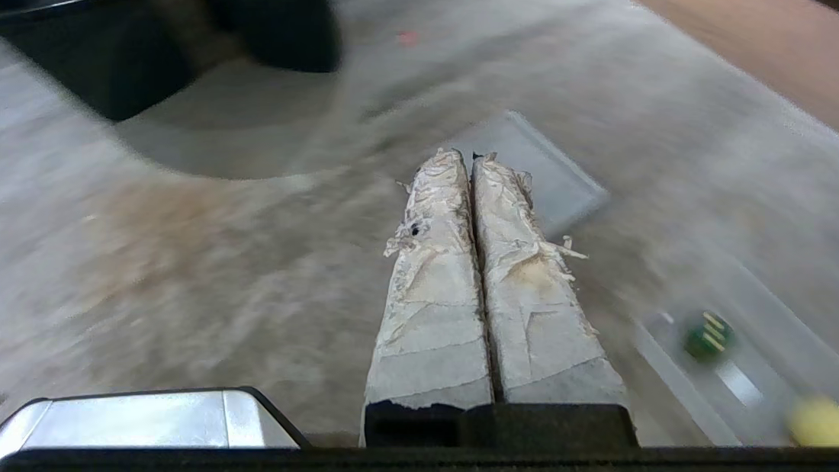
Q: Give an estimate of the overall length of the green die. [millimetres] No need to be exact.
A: 67 mm
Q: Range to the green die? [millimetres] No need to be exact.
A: 640 mm
